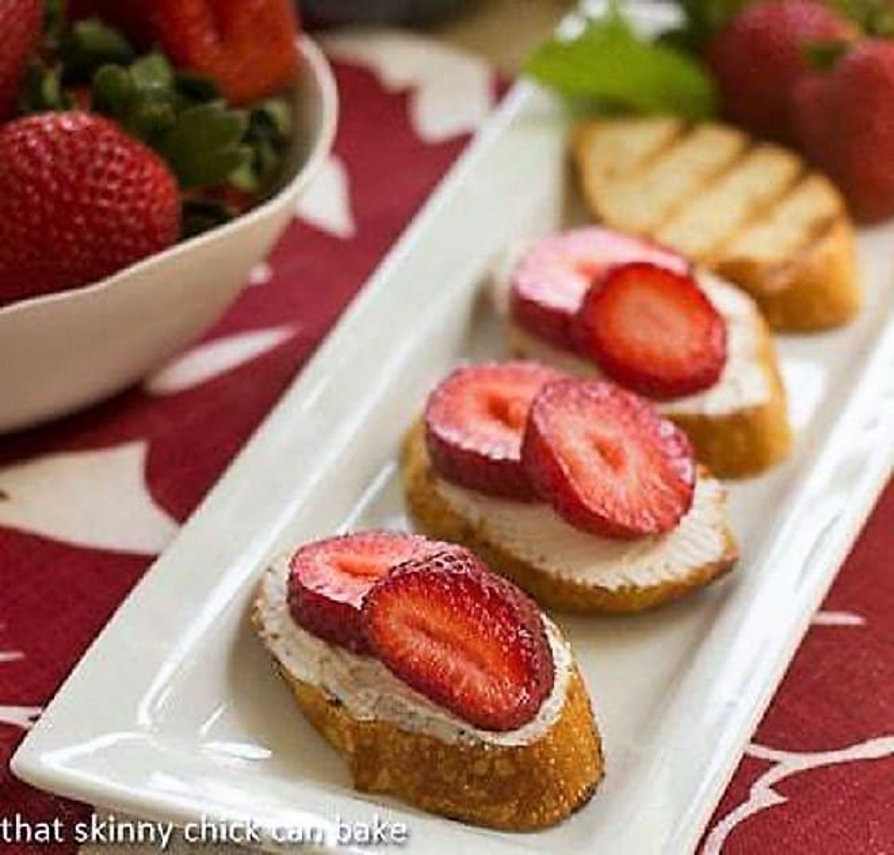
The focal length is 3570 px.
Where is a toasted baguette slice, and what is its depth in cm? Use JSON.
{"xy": [444, 745], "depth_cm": 65.3}
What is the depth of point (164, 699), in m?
0.68
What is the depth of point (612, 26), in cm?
89.0
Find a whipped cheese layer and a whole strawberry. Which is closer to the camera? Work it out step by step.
Whipped cheese layer: at (379, 680), depth ≈ 66.5 cm
Whole strawberry: at (852, 126), depth ≈ 86.0 cm
Compare the depths: 66.5 < 86.0
Closer to the camera: whipped cheese layer
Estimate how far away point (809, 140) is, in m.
0.88
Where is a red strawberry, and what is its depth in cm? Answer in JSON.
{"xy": [462, 638], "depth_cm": 65.7}
